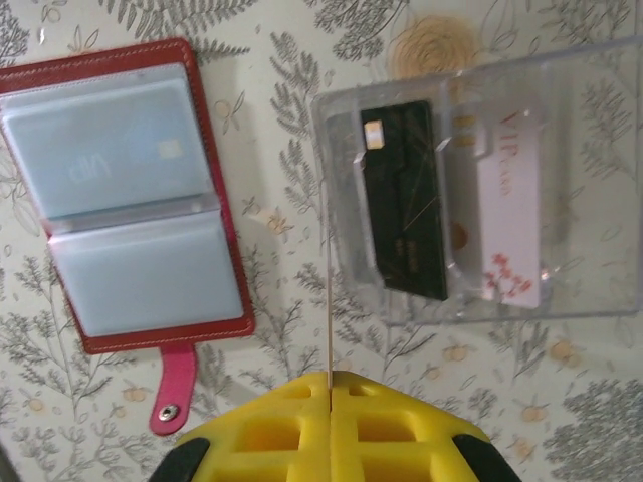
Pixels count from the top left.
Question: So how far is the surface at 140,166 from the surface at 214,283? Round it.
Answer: 7 centimeters.

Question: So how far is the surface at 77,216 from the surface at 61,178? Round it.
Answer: 2 centimeters.

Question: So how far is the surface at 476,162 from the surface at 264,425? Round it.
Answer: 13 centimeters.

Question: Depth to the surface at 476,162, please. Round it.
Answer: 16 centimeters.

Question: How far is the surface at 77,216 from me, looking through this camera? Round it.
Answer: 20 centimeters.

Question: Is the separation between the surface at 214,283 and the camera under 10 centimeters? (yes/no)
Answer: No.

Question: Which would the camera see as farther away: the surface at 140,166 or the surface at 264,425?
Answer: The surface at 140,166.

